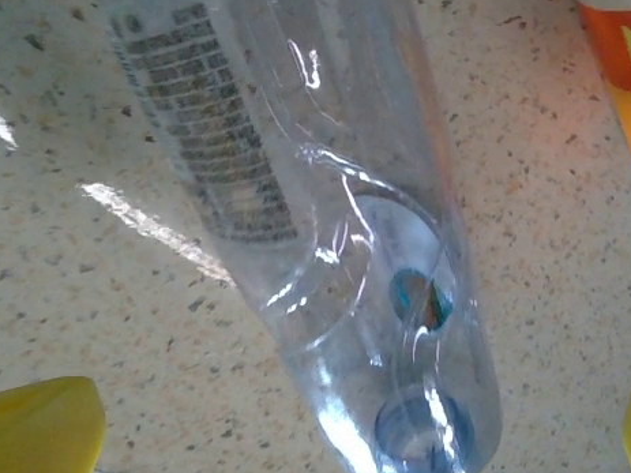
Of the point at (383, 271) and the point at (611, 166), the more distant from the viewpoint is the point at (611, 166).
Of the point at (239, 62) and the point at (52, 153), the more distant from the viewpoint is the point at (52, 153).
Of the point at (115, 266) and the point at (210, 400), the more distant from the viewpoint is the point at (210, 400).
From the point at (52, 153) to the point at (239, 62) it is 2.7 in.
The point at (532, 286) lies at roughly 7.7 in from the camera.
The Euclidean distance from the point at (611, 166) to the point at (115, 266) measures 6.4 in.
